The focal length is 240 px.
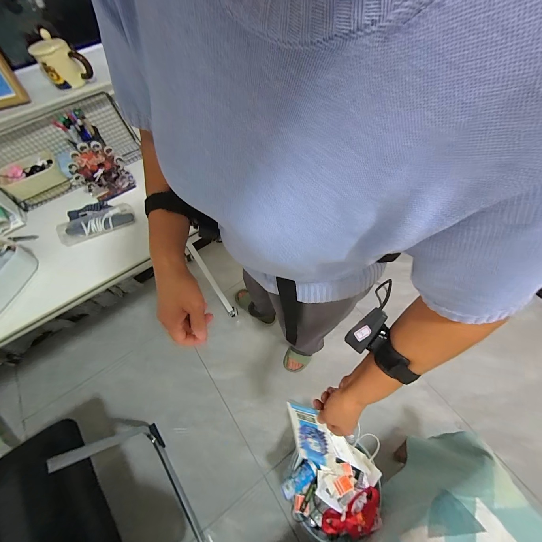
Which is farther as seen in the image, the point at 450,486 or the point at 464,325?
the point at 450,486

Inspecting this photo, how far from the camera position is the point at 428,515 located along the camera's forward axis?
0.573m

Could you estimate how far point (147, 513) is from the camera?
915 millimetres

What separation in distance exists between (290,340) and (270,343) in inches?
25.99

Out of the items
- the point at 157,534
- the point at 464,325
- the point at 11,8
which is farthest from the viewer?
the point at 11,8

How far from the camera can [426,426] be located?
1.032 meters

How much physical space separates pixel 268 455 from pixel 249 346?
47.0 centimetres

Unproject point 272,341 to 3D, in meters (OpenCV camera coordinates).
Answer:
(0.009, 0.377, 1.288)

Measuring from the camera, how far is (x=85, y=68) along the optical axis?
663 millimetres

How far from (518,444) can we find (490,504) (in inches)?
30.22

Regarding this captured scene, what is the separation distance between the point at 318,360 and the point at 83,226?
1.101 metres

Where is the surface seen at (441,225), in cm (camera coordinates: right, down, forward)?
(11.0, -3.0, 15.7)

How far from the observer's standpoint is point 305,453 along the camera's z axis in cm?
48.6

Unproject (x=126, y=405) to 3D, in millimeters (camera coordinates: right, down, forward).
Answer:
(-662, 619, 1112)

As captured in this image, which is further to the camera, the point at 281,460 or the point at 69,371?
the point at 69,371

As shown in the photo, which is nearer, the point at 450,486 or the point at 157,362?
the point at 450,486

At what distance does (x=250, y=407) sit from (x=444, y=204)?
120.3 cm

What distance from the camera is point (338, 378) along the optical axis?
45.31 inches

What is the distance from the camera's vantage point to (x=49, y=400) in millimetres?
1195

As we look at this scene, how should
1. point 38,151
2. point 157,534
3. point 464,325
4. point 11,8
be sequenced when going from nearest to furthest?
point 464,325 → point 38,151 → point 157,534 → point 11,8

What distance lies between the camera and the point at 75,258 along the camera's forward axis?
65.0 cm

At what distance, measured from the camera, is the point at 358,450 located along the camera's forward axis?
0.801 m

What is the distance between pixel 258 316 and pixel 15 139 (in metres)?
0.974
